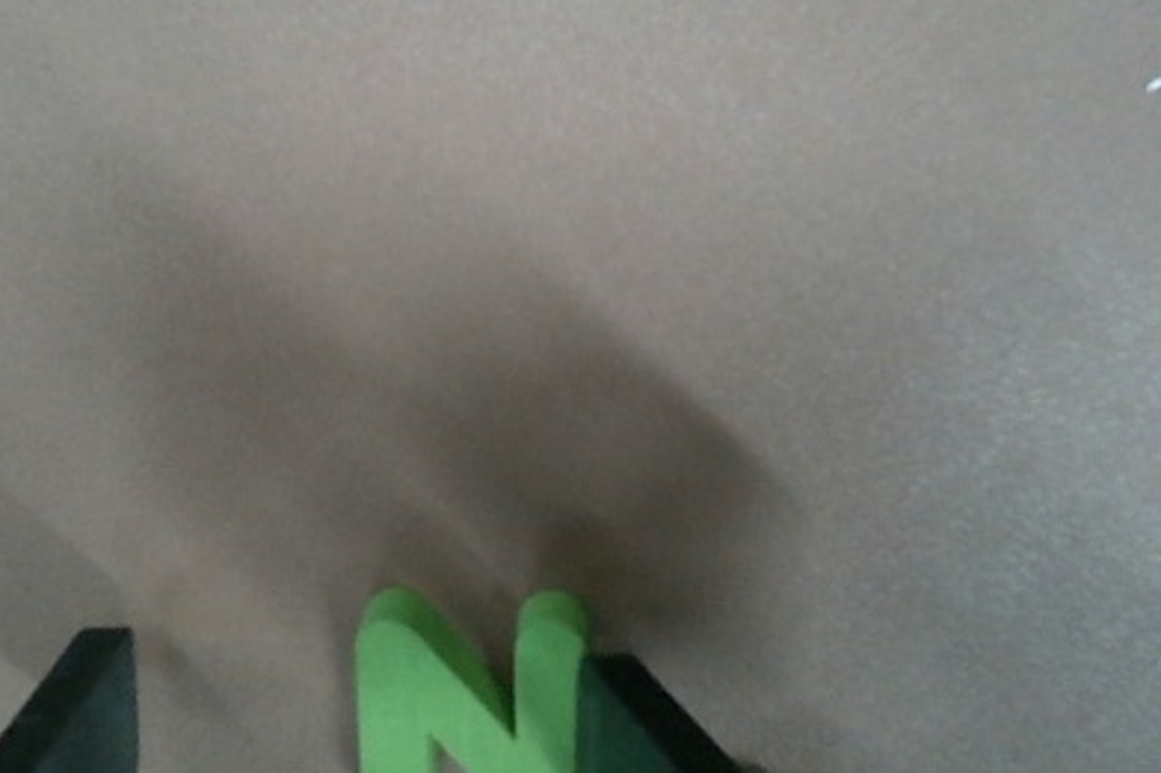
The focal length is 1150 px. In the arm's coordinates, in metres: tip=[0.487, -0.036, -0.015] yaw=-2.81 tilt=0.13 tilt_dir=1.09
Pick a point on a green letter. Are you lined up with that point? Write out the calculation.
Green letter: at (427, 691)
Spot straight below the gripper: (361, 725)
Offset right in the image ≈ 0.012 m
Offset up in the image ≈ 0.013 m
Image right, in the arm's axes = (cos(yaw), sin(yaw)) = (cos(-2.81), sin(-2.81)) = (-0.946, -0.326)
Image up, in the arm's axes = (-sin(yaw), cos(yaw)) = (0.326, -0.946)
Move = offset right × image right + offset up × image up = 0.012 × (-0.946, -0.326) + 0.013 × (0.326, -0.946) = (-0.007, -0.016) m
Goal = tip + move = (0.487, -0.036) + (-0.007, -0.016) = (0.480, -0.052) m
Distance to move = √((-0.007)² + (-0.016)²) = 0.017 m
Lined up (within 0.02 m)? 0.017 < 0.02, so yes
